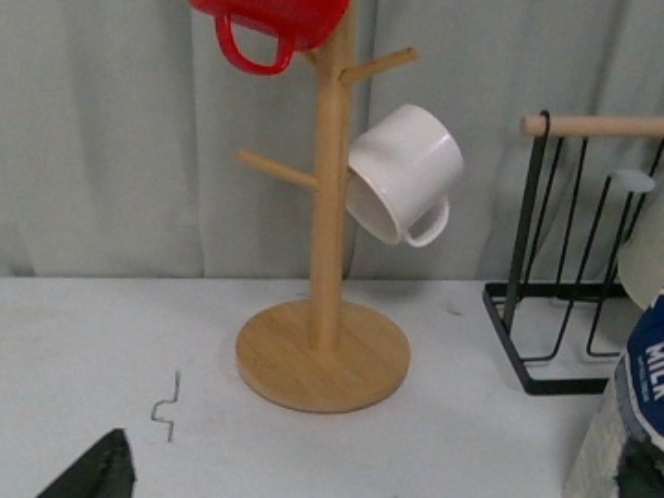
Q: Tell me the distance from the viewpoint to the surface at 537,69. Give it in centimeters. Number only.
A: 54.7
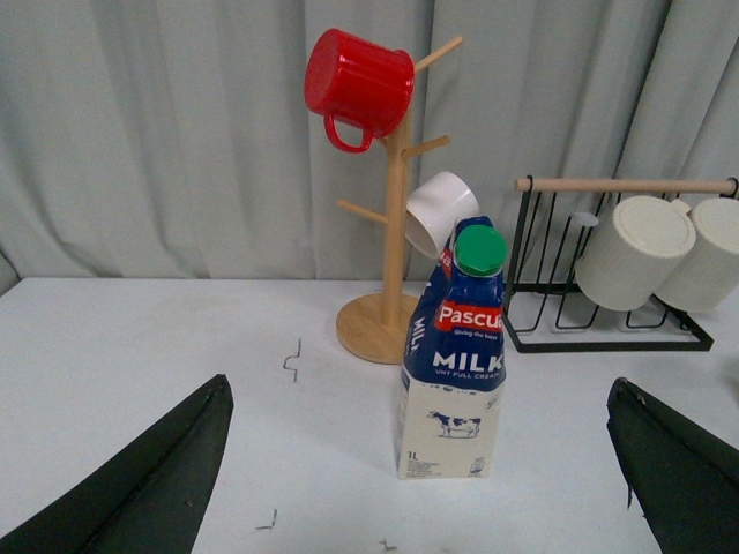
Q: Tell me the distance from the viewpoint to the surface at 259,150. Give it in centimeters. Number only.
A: 51.7
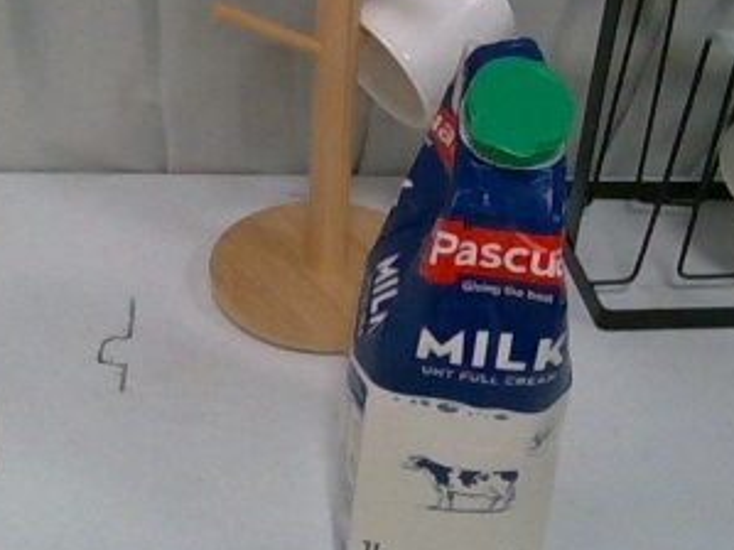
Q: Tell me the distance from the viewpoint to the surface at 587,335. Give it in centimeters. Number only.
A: 52.8
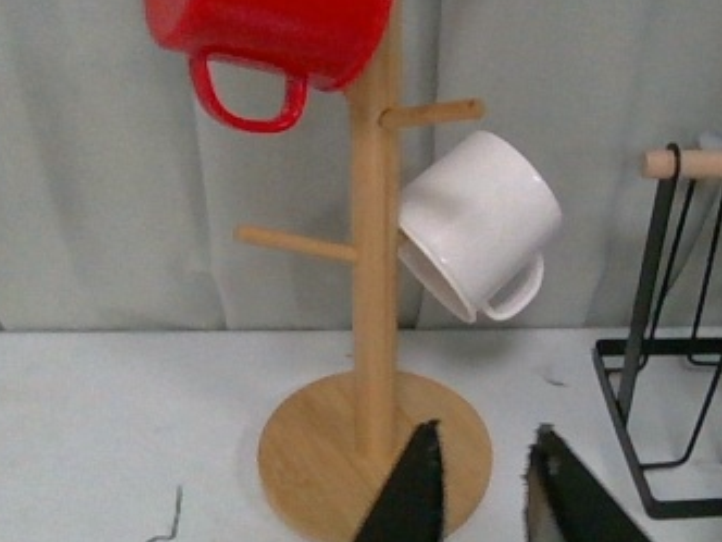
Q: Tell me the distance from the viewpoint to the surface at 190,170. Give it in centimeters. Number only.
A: 48.2
